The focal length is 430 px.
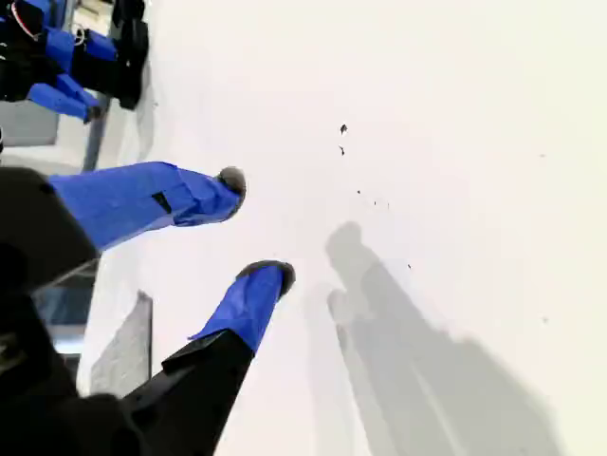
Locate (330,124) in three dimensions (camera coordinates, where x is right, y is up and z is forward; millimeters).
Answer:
(9, 39, 164)

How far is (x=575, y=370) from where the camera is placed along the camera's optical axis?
0.296ft

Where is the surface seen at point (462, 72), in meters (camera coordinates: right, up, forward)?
(0.043, 0.043, 0.121)

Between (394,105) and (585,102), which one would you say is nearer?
(585,102)

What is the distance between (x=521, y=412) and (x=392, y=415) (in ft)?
0.13

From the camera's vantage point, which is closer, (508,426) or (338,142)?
(508,426)

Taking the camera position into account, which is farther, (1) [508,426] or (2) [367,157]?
(2) [367,157]

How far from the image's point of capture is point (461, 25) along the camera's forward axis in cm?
12.2

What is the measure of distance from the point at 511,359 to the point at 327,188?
0.09 metres

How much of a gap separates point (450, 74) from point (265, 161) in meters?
0.10

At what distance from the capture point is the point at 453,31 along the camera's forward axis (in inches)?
4.89

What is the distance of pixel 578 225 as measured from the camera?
0.307ft

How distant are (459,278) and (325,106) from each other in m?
0.09

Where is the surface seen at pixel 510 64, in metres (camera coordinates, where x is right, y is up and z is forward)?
(0.052, 0.041, 0.109)

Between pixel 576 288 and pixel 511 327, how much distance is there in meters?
0.02

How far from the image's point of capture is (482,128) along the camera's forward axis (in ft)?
0.37

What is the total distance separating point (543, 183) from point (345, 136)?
0.07 m

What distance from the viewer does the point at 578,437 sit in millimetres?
87

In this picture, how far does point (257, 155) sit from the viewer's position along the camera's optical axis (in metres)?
0.21

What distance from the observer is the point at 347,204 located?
5.96 inches

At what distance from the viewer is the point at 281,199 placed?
0.19m
